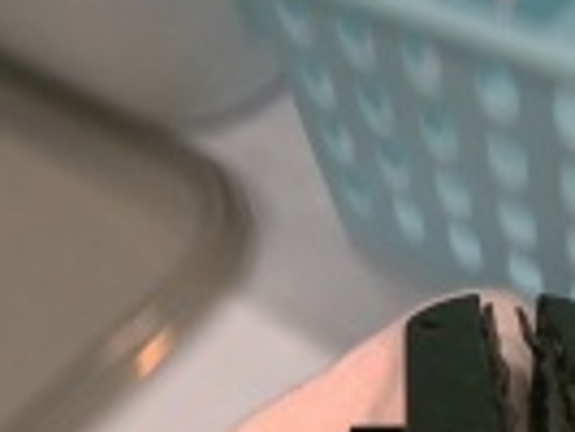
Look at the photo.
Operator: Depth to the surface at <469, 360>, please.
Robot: about 9.0 cm
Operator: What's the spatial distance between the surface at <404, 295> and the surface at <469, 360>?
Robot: about 12.2 cm
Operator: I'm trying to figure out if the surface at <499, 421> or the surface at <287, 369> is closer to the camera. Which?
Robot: the surface at <499, 421>
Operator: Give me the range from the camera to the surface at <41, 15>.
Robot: about 26.8 cm
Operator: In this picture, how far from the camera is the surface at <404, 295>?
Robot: about 21.2 cm
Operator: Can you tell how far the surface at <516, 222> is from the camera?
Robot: about 16.8 cm
